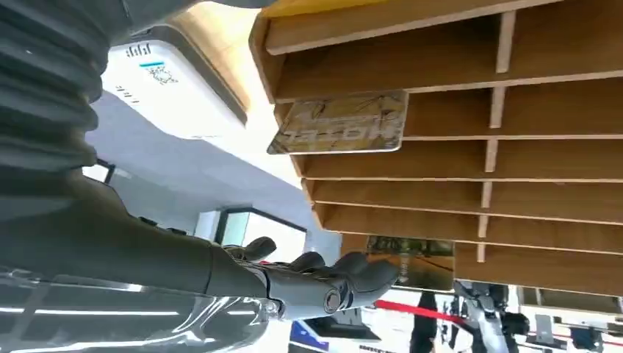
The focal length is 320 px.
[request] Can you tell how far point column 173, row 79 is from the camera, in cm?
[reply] 25
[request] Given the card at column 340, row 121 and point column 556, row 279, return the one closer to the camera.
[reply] card at column 340, row 121
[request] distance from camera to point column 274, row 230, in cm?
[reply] 376
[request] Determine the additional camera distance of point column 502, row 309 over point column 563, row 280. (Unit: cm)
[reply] 153
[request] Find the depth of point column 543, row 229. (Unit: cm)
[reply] 18
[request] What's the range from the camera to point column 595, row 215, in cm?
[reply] 15
